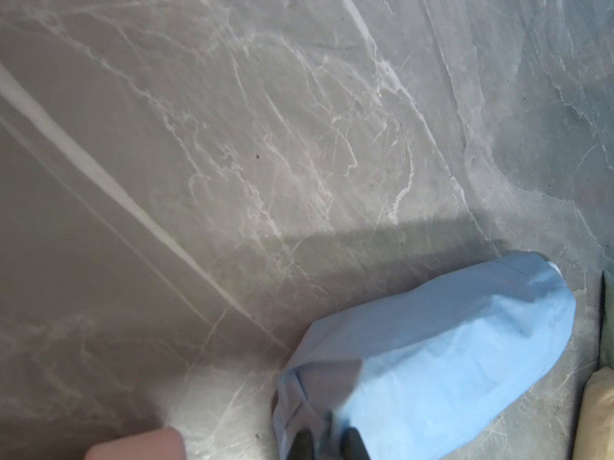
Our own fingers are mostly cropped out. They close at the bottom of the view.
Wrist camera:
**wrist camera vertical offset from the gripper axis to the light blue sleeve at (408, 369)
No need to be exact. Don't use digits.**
up one centimetre

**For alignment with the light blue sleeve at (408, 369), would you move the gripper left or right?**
right

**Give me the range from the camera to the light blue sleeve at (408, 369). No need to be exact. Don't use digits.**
eleven centimetres

